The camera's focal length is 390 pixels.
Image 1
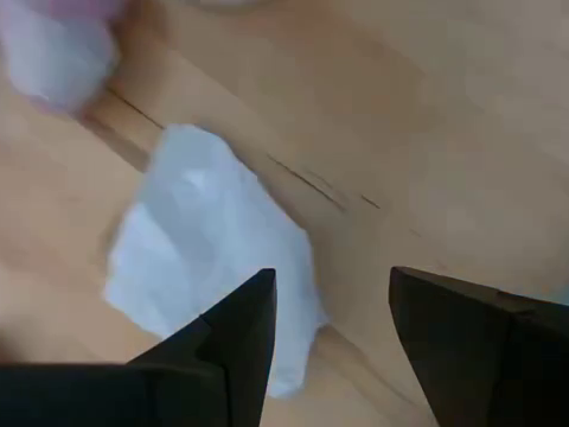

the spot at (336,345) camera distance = 13 cm
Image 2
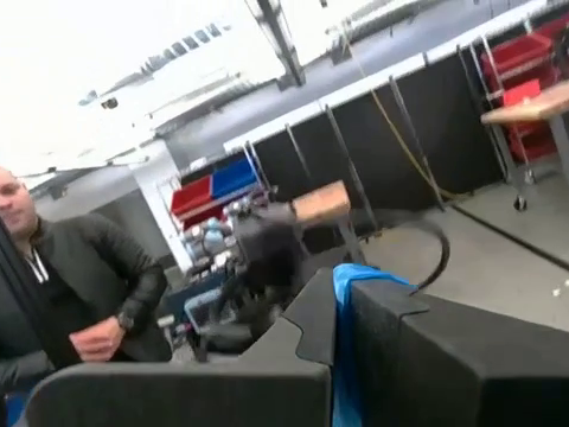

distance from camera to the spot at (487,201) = 435 cm
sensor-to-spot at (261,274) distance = 35 cm
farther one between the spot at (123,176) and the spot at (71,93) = the spot at (123,176)
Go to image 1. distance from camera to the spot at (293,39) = 14 cm
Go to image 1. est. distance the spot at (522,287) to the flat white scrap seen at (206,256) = 11 cm
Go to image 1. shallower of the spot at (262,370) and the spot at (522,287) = the spot at (262,370)
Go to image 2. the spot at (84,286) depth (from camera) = 115 cm
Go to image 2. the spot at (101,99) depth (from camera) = 424 cm
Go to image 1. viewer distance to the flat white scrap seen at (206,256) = 14 cm
